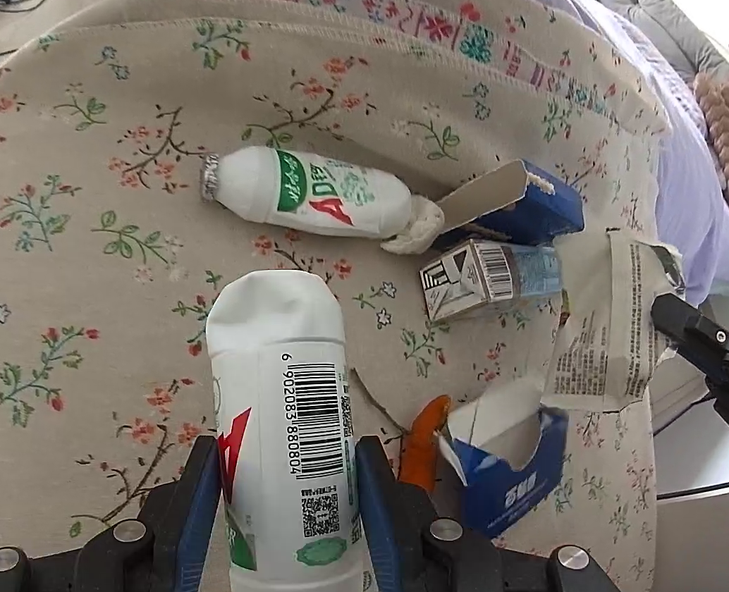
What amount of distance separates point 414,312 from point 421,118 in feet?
0.379

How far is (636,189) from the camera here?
363 mm

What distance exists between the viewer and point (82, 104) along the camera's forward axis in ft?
0.649

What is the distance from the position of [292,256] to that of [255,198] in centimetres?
4.1

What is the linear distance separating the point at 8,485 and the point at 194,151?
0.202 meters

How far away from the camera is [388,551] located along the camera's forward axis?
0.074 metres

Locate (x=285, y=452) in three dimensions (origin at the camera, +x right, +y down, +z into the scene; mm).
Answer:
(-18, 37, 97)

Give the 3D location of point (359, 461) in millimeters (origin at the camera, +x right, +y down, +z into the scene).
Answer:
(-1, 42, 104)

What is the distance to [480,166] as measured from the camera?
0.840 ft

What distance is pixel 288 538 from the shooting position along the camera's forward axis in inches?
3.53

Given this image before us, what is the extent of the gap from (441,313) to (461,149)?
3.91 inches

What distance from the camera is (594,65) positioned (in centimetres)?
24.7

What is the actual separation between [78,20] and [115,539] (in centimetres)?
25.8

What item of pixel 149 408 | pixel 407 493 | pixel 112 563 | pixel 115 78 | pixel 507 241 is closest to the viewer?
pixel 112 563

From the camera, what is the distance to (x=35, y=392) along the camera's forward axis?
14.4cm

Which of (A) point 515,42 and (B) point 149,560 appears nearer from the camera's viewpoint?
(B) point 149,560

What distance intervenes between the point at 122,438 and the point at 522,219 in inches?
9.09

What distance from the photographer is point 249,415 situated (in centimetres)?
9.9

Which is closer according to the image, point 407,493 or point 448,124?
point 407,493

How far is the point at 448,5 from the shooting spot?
0.637 ft

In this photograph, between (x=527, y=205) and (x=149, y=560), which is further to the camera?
(x=527, y=205)

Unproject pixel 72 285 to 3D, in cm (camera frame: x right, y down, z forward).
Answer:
(-13.5, -0.8, 16.9)

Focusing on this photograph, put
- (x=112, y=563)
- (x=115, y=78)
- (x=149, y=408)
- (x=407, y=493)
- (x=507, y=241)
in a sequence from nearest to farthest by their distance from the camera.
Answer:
(x=112, y=563) → (x=407, y=493) → (x=149, y=408) → (x=115, y=78) → (x=507, y=241)
